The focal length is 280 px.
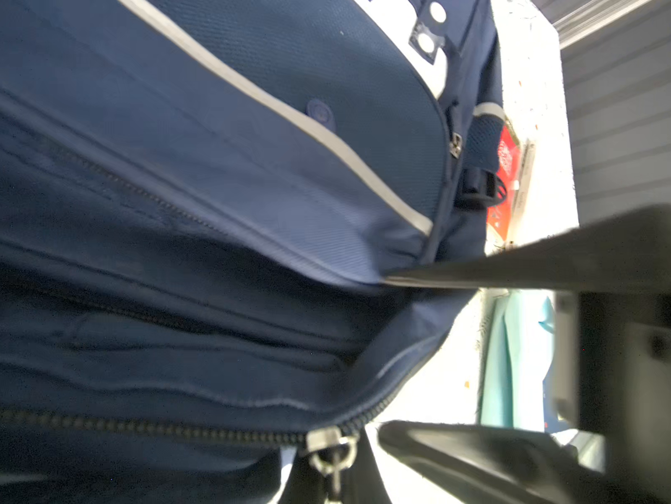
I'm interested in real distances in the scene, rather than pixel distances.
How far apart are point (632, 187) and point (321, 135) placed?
735mm

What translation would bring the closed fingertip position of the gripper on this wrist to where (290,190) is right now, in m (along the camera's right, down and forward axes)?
(-0.013, -0.071, 0.003)

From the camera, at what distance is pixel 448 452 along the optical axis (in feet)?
0.299

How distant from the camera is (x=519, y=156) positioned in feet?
1.374

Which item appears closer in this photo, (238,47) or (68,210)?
(68,210)

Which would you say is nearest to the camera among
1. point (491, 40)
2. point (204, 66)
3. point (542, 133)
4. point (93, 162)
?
point (93, 162)

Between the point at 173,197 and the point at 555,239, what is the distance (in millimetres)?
107

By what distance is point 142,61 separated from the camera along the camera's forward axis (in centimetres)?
8.1

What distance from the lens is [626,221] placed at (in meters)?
0.070

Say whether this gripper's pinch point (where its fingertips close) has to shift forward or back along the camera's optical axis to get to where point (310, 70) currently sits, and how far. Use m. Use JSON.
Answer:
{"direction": "forward", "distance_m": 0.023}

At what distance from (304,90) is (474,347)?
307 mm

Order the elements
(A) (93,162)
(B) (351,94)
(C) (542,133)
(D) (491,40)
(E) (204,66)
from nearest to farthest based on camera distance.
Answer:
(A) (93,162) → (E) (204,66) → (B) (351,94) → (D) (491,40) → (C) (542,133)

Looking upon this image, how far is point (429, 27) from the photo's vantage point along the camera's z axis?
0.586 ft

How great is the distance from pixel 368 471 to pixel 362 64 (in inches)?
5.77

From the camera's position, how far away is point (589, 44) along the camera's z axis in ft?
1.988

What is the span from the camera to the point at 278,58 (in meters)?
0.109

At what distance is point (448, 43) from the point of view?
187 mm

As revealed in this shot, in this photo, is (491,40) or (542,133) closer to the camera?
(491,40)

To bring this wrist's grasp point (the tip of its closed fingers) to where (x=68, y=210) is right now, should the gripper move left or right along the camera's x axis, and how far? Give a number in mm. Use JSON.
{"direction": "left", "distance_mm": 67}

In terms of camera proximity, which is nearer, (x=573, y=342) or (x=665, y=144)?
(x=573, y=342)

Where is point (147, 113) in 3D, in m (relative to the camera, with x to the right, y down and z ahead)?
(-0.053, -0.036, 0.078)

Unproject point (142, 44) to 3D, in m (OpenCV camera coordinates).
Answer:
(-0.057, -0.057, 0.082)

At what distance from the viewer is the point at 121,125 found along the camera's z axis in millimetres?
74

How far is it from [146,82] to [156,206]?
0.033 metres

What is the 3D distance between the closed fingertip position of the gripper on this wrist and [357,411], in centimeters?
1.6

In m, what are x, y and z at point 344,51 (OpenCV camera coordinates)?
(0.004, -0.086, 0.130)

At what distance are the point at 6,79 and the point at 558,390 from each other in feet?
0.648
